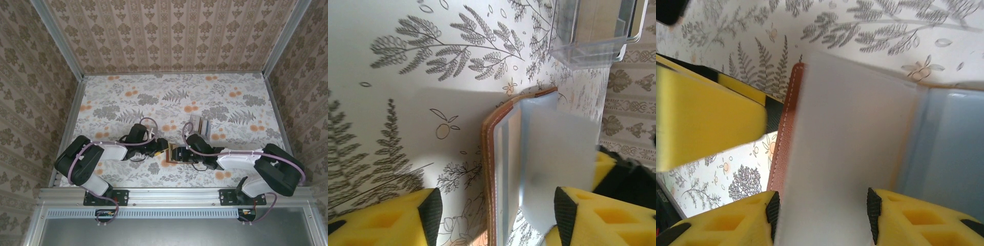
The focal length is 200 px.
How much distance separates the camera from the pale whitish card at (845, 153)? 10.7 cm, roughly.
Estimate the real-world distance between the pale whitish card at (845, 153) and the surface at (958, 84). Somewhere around 6.3 cm.
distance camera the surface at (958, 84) Its depth is about 9.1 cm.
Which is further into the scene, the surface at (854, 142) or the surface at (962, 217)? That would be the surface at (854, 142).
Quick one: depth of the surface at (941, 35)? About 9.7 cm from the camera.
